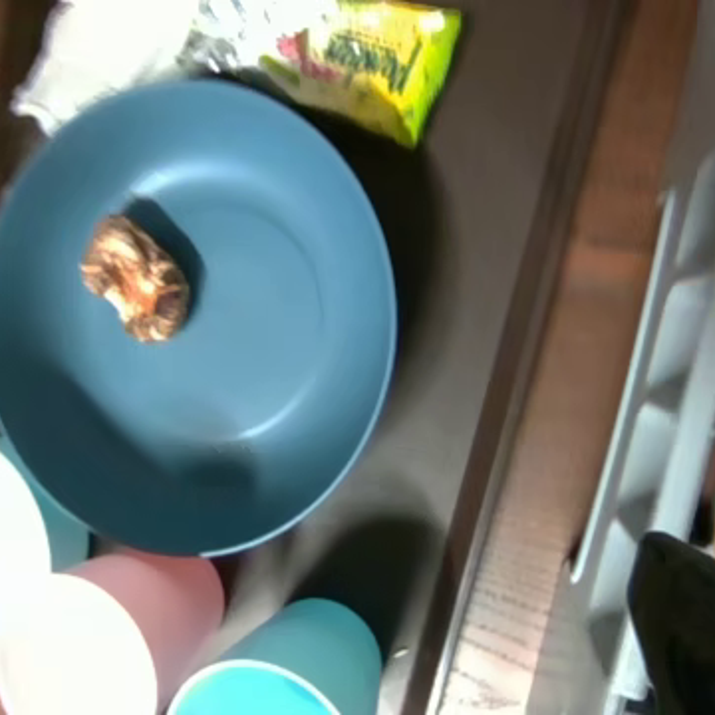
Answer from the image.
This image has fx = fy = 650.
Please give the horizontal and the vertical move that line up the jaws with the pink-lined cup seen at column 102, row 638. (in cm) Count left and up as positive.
[8.0, -13.0]
